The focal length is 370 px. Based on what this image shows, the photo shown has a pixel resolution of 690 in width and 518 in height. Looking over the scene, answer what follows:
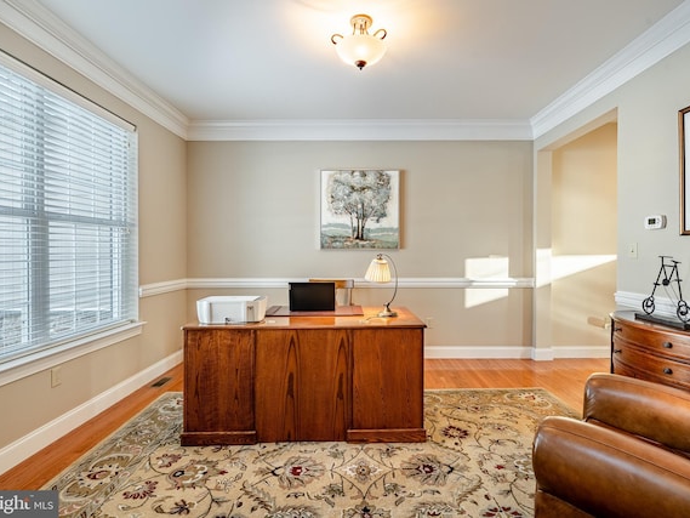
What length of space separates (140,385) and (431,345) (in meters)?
2.93

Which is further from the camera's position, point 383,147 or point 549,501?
point 383,147

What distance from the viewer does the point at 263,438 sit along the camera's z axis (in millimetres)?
2346

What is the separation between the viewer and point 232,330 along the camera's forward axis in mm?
2316

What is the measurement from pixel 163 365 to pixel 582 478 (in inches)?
146

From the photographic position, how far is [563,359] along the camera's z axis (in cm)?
407

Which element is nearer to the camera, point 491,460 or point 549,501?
point 549,501

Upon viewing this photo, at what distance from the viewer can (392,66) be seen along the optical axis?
2.82 meters

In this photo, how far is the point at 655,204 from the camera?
2.37 metres

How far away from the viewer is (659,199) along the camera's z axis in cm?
234

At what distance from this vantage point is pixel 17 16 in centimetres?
218

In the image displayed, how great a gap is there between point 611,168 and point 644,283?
7.23 ft

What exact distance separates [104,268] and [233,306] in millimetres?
1371

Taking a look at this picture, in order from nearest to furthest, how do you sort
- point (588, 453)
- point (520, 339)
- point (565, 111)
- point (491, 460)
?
point (588, 453), point (491, 460), point (565, 111), point (520, 339)

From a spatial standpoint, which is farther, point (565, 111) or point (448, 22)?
point (565, 111)

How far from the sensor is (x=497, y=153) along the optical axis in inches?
162

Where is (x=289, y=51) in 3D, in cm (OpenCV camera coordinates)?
(-39, -148, 265)

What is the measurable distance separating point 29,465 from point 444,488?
7.64 ft

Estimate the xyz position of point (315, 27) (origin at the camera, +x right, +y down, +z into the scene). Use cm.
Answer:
(-18, -147, 236)

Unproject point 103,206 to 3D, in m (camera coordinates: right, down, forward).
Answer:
(-1.89, -0.41, 2.99)

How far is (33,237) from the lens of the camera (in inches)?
93.4

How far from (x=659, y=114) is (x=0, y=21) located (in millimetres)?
3979

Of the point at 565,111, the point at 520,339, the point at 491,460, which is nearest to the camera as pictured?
the point at 491,460
